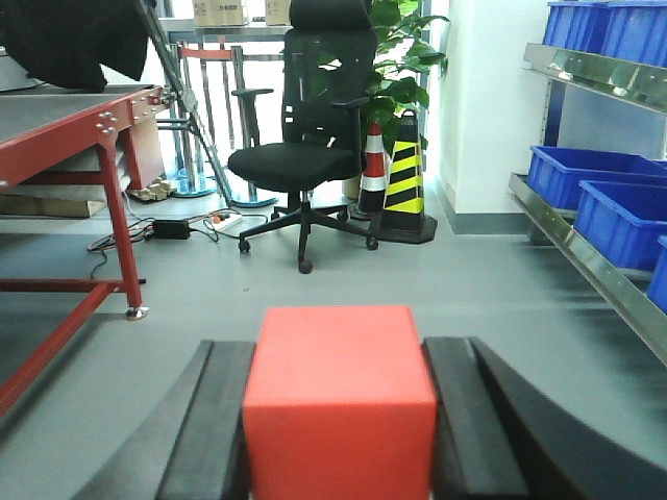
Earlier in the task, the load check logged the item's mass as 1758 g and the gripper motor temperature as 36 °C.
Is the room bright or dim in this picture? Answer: The room is brightly and fairly evenly lit.
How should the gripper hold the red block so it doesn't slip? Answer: Grip it firmly by opposite sides
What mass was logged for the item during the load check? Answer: The load check logged a mass of 1758 g.
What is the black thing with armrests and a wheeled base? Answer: An office chair
Would you say the red-and-white cone @ (373,172) or the spot @ (340,400) is farther from the camera? Reply in plain English. Answer: the red-and-white cone
